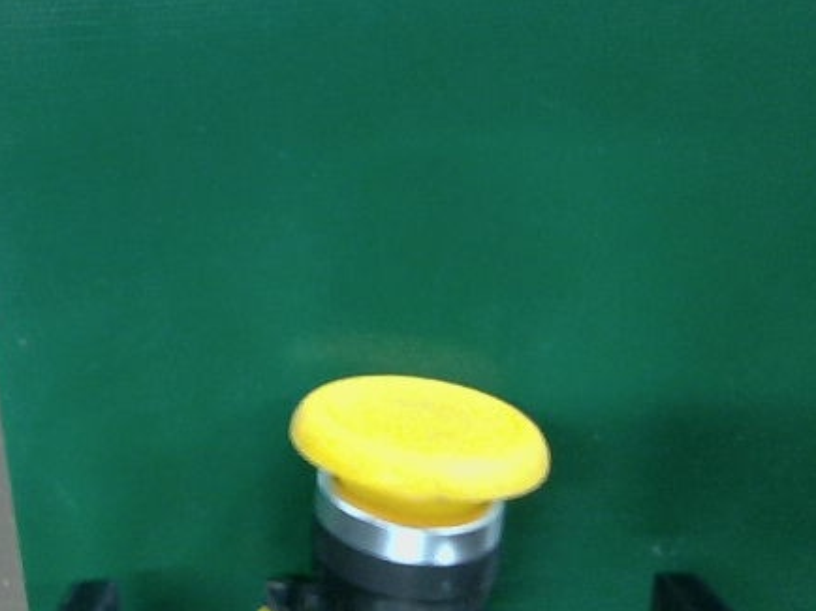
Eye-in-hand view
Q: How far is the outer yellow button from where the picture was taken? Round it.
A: ~13 centimetres
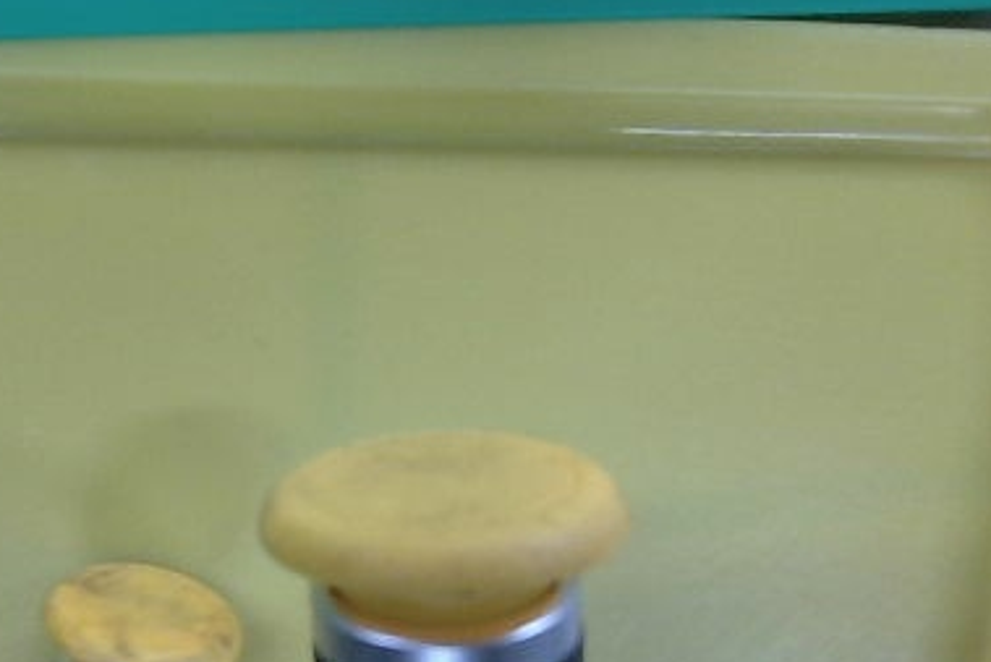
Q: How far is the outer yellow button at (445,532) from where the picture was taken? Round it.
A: ~13 centimetres
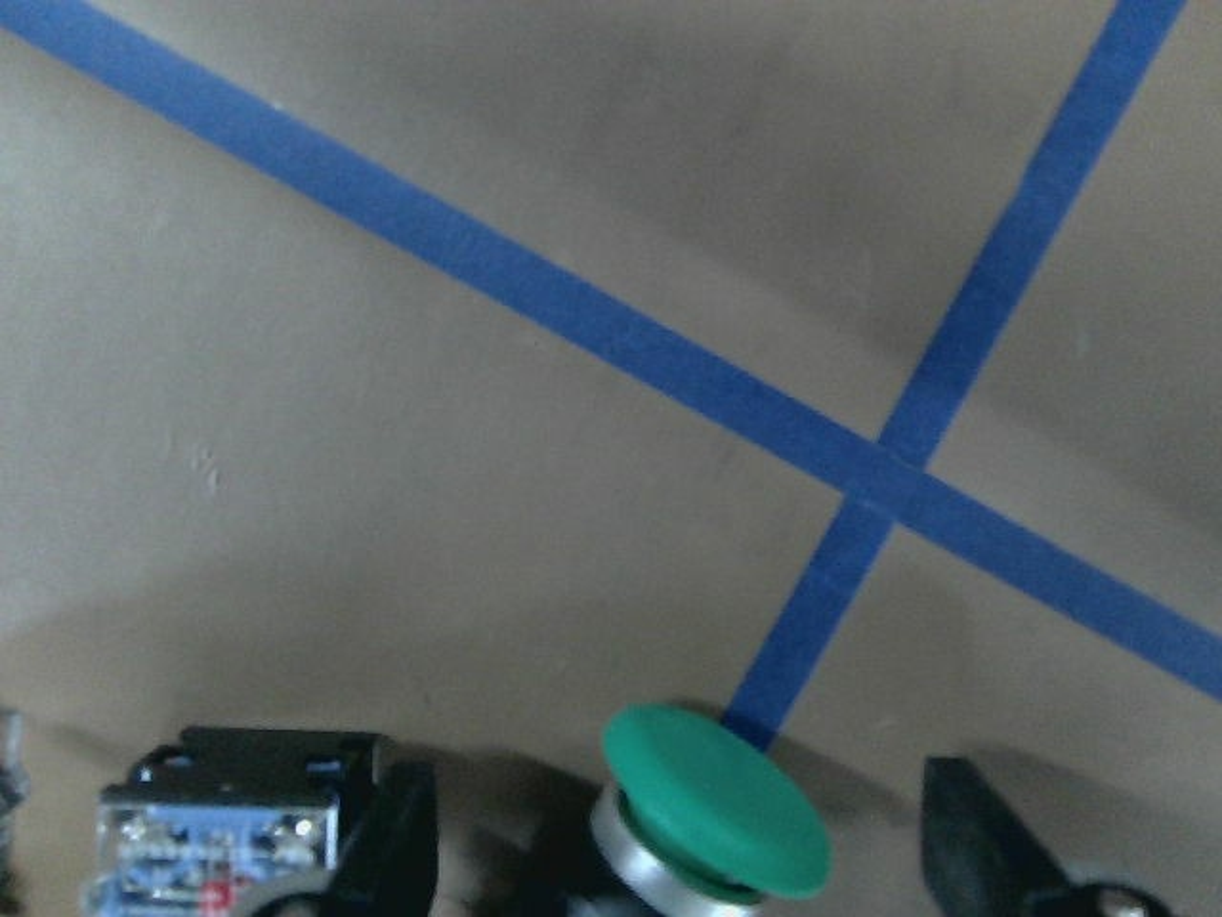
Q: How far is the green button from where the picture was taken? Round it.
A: ~13 centimetres
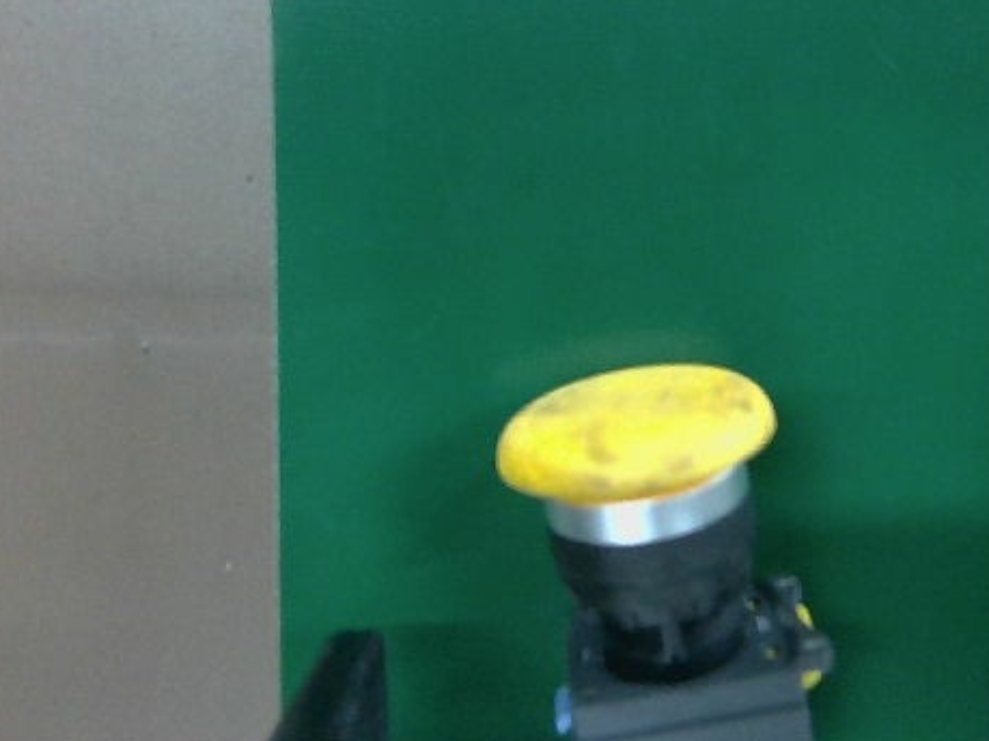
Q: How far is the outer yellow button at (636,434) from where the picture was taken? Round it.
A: ~14 centimetres
